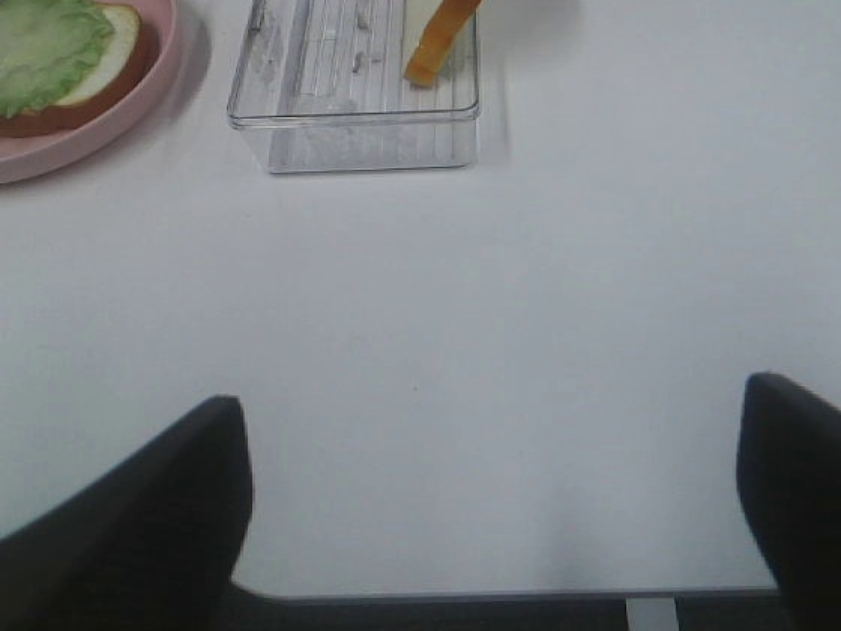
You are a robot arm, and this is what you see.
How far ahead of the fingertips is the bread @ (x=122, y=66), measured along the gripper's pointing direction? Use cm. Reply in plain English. Projected onto the approach axis, the distance from the fingertips to the bread @ (x=122, y=66) comes to 36.1 cm.
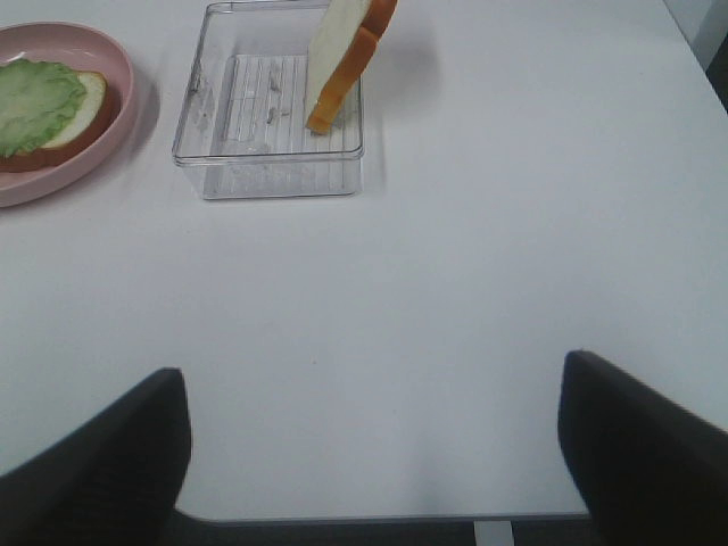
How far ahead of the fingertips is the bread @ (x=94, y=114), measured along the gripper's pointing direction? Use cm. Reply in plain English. Projected onto the approach axis, the distance from the fingertips to the bread @ (x=94, y=114) comes to 36.5 cm.
